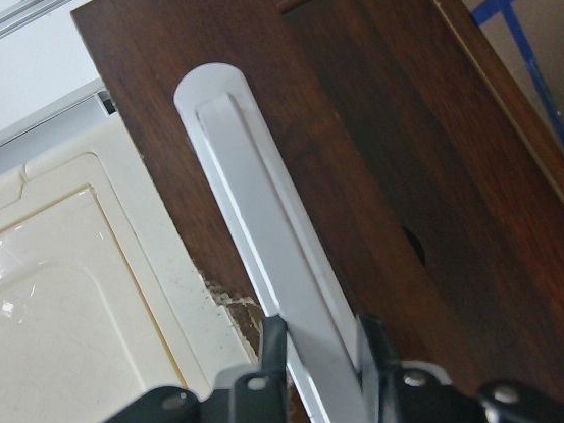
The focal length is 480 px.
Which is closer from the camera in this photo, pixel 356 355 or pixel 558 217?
pixel 356 355

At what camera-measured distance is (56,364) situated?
0.28 m

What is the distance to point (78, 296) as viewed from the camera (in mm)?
284

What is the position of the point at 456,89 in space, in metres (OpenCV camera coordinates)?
(0.099, -0.070, 0.270)

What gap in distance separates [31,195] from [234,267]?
175 mm

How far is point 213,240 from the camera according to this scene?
0.603ft

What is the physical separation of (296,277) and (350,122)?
144 millimetres

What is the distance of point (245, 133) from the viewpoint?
15.8 cm

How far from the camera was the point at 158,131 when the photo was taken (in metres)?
0.19

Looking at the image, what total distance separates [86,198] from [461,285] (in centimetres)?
22.3

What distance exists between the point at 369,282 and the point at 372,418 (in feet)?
0.21

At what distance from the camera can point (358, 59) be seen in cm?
27.7

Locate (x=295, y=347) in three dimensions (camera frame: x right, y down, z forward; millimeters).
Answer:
(4, 43, 151)

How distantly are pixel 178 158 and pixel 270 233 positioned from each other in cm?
5.6

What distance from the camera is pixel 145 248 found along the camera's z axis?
0.928 ft

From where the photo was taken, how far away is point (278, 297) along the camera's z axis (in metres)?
0.15

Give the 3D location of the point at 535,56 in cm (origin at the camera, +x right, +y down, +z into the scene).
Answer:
(12.9, -7.9, 24.1)

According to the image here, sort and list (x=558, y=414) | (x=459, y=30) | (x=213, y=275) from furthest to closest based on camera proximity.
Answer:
(x=459, y=30) > (x=213, y=275) > (x=558, y=414)

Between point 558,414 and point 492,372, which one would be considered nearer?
point 558,414

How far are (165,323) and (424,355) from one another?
0.506ft

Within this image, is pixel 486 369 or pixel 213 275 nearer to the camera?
pixel 213 275

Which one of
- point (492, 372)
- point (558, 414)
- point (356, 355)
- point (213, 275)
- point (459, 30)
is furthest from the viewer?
point (459, 30)

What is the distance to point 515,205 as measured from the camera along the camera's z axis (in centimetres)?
25.8
